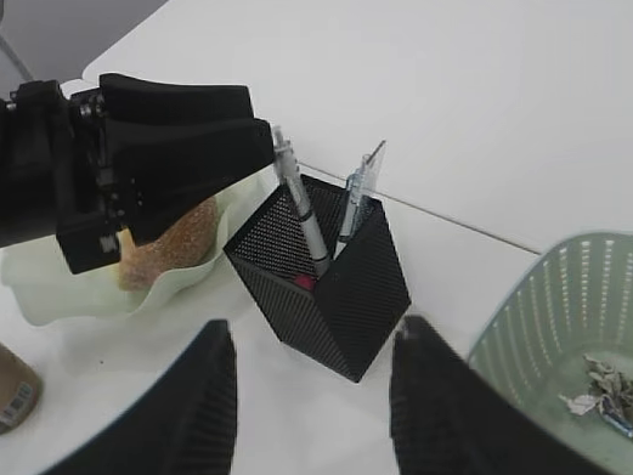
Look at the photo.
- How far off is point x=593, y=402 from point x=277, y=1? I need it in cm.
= 63.5
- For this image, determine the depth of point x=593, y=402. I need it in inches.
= 12.9
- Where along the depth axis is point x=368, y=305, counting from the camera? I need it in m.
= 0.373
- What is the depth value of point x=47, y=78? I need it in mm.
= 1325
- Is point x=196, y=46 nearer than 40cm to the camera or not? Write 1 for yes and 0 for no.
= 0
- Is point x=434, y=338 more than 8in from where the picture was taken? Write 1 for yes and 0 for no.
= 0
